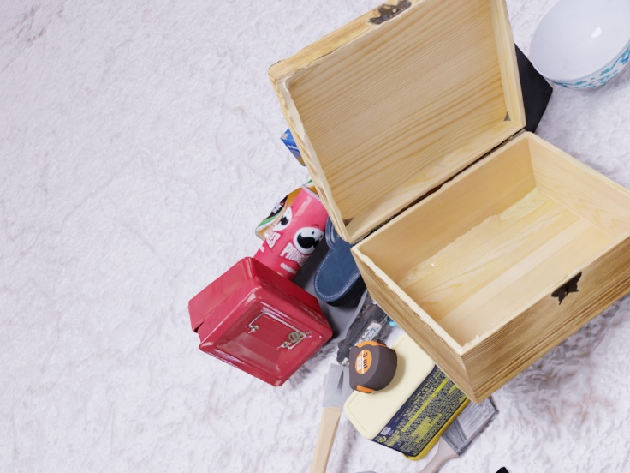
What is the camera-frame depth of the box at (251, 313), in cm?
108.2
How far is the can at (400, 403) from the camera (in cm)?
95.4
